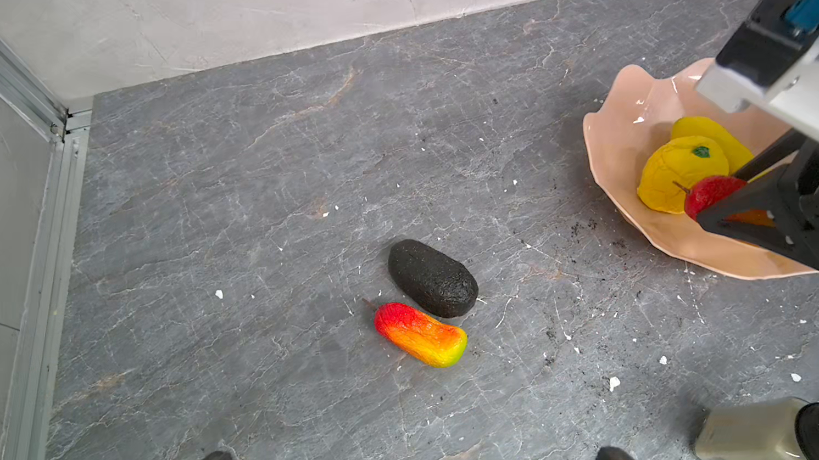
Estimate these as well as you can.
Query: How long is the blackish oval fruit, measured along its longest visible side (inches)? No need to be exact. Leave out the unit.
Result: 4
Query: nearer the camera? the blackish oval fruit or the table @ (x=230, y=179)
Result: blackish oval fruit
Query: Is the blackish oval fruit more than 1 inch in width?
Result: yes
